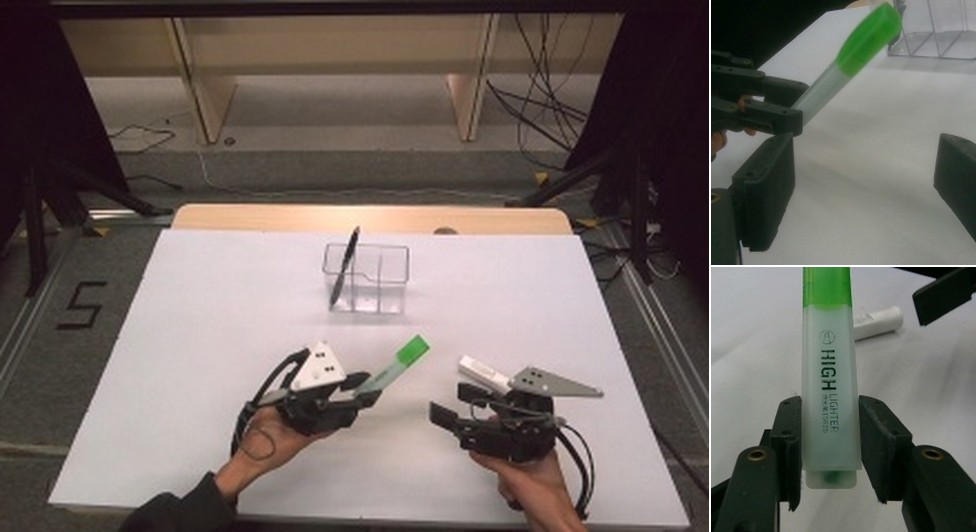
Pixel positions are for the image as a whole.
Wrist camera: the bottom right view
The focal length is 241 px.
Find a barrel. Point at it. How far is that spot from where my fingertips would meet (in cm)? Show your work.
Where the fingertips would meet: pixel (830, 415), depth ≈ 11.4 cm
Barrel: pixel (830, 377), depth ≈ 8.9 cm
Forward = object depth − fingertip depth = 8.9 − 11.4 = -2.5 cm
Right of the fingertips ≈ -0.2 cm
Down from the fingertips ≈ -1.5 cm
Distance = √(forward² + right² + down²) = √((-2.5)² + (-0.2)² + (-1.5)²) = 2.9 cm
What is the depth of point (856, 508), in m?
0.153
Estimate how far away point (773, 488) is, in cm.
5.6
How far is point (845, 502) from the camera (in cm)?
15.5
